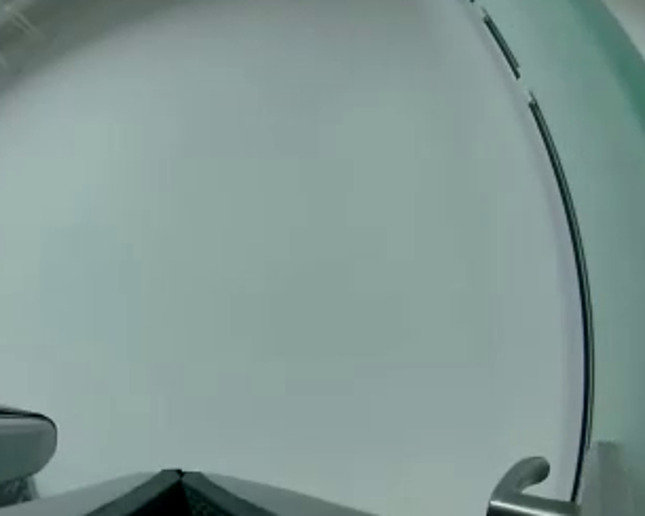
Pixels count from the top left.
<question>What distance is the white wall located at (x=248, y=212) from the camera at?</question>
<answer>98.7 cm</answer>
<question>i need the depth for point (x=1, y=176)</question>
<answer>100.1 cm</answer>
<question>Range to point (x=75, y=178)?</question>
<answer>100.4 cm</answer>
